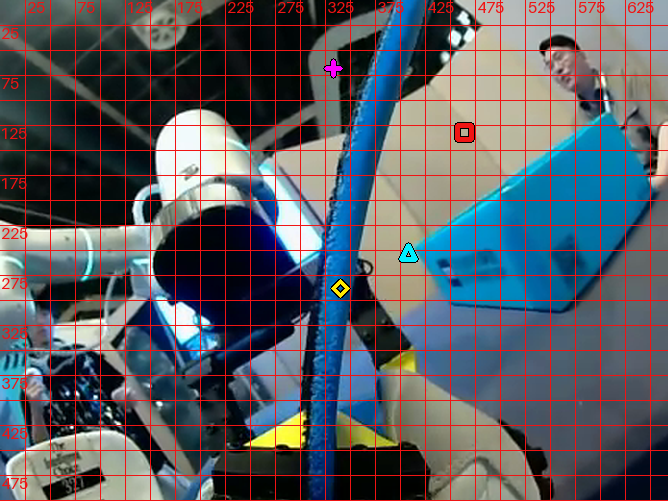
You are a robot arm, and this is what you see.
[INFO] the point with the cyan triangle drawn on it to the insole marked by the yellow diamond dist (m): 2.13
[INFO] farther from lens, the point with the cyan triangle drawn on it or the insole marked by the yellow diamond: point with the cyan triangle drawn on it
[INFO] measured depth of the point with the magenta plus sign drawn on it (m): 4.62
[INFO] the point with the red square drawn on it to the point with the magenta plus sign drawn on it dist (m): 3.24
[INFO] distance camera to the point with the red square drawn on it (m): 2.28
